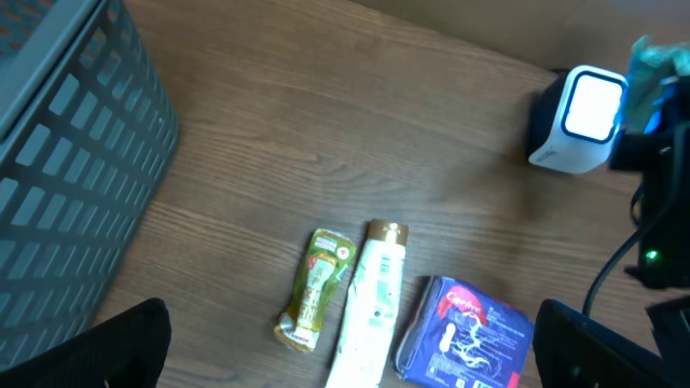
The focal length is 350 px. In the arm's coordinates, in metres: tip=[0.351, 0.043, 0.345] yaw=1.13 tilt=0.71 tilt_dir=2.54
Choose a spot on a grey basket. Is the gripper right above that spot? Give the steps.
Grey basket: at (90, 124)
Going straight down, the gripper lands at: (307, 289)
Gap right in the picture ≈ -0.168 m
Gap up in the picture ≈ 0.119 m
Picture right, in the arm's axes = (cos(yaw), sin(yaw)) = (cos(1.13), sin(1.13)) = (0.427, 0.904)
Picture up, in the arm's axes = (-sin(yaw), cos(yaw)) = (-0.904, 0.427)
Move = gap right · picture right + gap up · picture up = -0.168 · (0.427, 0.904) + 0.119 · (-0.904, 0.427) = (-0.179, -0.101) m
New position = tip + move = (0.351, 0.043) + (-0.179, -0.101) = (0.172, -0.058) m
Distance to move = √((-0.179)² + (-0.101)²) = 0.206 m
Lined up (within 0.02 m)? 0.206 ≥ 0.02, so no
